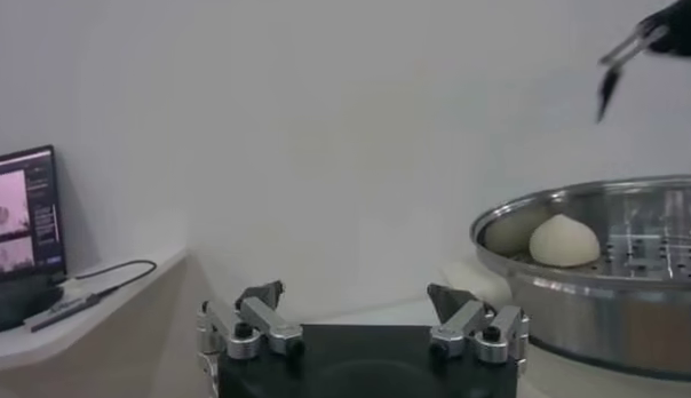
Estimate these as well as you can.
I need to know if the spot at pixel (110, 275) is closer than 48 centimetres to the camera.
No

